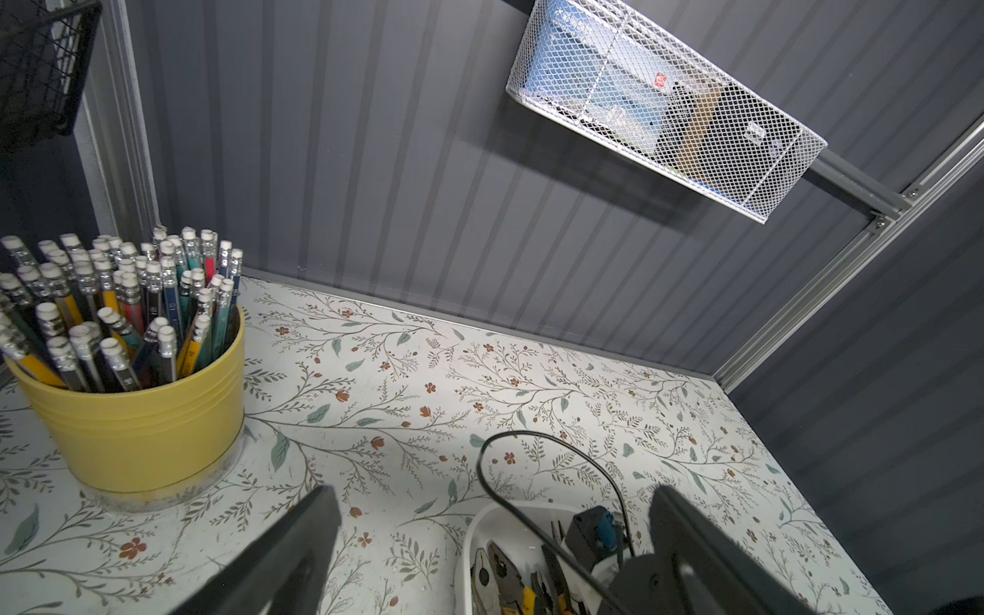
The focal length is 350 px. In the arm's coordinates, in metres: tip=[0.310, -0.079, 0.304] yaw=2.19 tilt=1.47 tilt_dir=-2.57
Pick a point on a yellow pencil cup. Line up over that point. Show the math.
Yellow pencil cup: pixel (151, 445)
Going straight down, the gripper lands: below the image
Offset right in the image ~ -0.172 m
Offset up in the image ~ 0.098 m
Image right, in the arm's axes = (cos(yaw), sin(yaw)) = (cos(2.19), sin(2.19)) = (-0.580, 0.814)
Image up, in the arm's axes = (-sin(yaw), cos(yaw)) = (-0.814, -0.580)
Move = offset right * image right + offset up * image up = -0.172 * (-0.580, 0.814) + 0.098 * (-0.814, -0.580) = (0.020, -0.197) m
Goal = tip + move = (0.310, -0.079) + (0.020, -0.197) = (0.330, -0.276) m
Distance to move = sqrt(0.020**2 + (-0.197)**2) = 0.198 m
Lined up before the move (within 0.02 m)? 0.198 >= 0.02, so no
